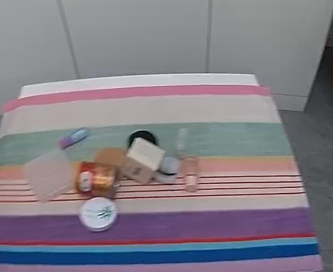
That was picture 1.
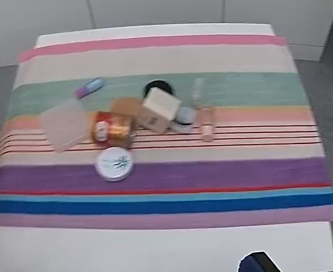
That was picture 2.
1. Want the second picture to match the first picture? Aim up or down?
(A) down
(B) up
(B)
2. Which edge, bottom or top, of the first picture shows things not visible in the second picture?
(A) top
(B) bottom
(A)
